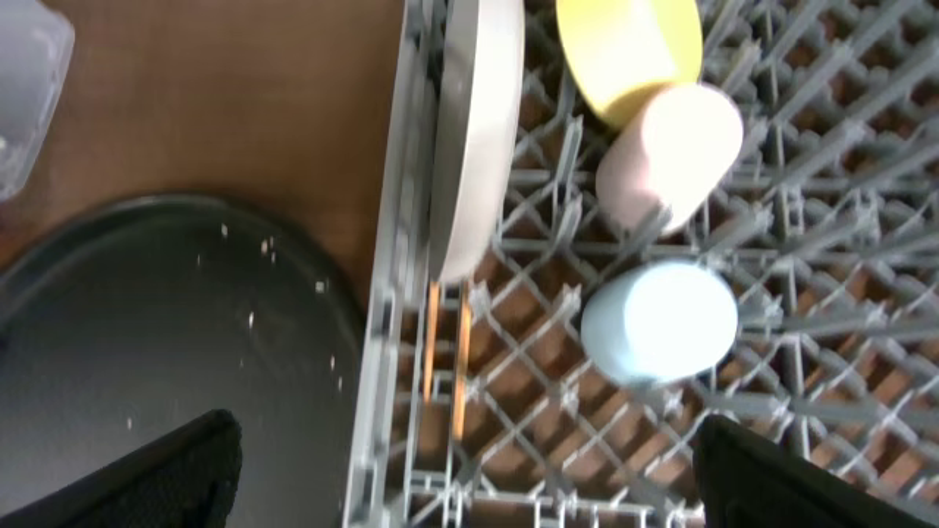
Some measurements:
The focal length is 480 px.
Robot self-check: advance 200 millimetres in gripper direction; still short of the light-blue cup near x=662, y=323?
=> No
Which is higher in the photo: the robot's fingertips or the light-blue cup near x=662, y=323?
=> The light-blue cup near x=662, y=323
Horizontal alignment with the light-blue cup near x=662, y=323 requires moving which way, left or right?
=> right
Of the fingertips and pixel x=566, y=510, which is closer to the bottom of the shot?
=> Pixel x=566, y=510
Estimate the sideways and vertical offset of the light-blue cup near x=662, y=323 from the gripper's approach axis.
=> Right: 99 millimetres, down: 57 millimetres
